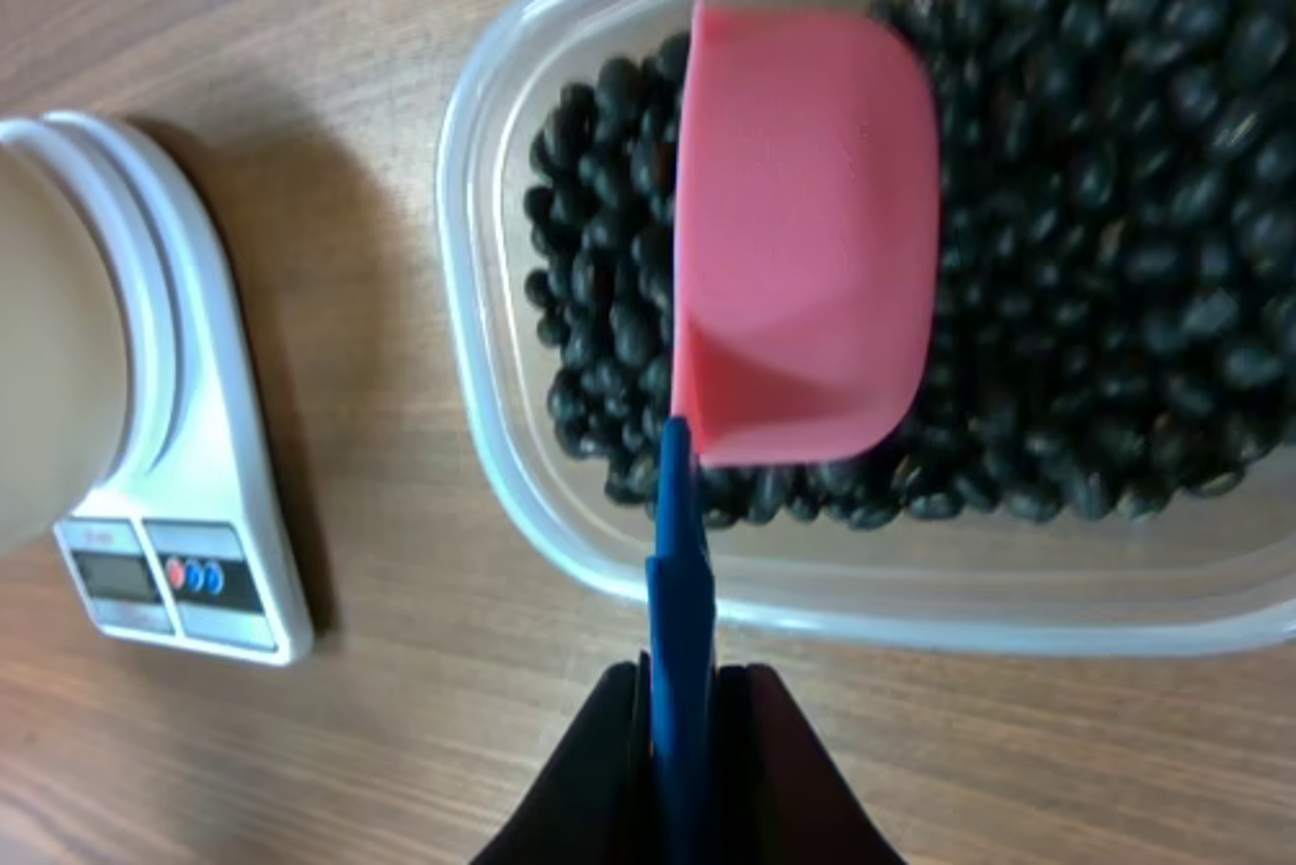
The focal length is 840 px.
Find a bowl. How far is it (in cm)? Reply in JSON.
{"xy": [1258, 564], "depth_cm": 17.2}
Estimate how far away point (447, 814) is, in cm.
31.9
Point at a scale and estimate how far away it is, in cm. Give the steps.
Position in the image: (179, 564)
Edges: (76, 112), (199, 651)
Span in the image = sqrt((199 - 76)**2 + (651 - 112)**2) = 553 px
True span ~ 21.7 cm
Distance from the camera = focal length * true span / span in the image = 840 * 21.7 / 553 = 33.0 cm
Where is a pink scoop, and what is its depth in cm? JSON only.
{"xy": [811, 143], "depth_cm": 12.7}
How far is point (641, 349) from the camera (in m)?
0.16
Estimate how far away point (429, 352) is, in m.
0.27
